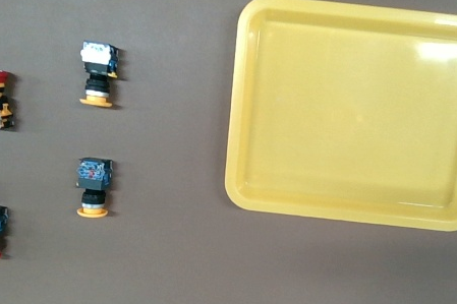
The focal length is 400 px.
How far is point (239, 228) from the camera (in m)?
0.555
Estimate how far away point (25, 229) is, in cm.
57.0
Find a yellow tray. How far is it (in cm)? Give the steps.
Location: (366, 110)
Endpoints: (356, 221), (379, 7)
Apparent size = √((379 − 356)² + (221 − 7)²) = 215 px
True size ≈ 26.6 cm
Depth = focal length × true size ÷ apparent size = 400 × 26.6 ÷ 215 = 49.5 cm
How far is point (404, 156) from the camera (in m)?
0.523
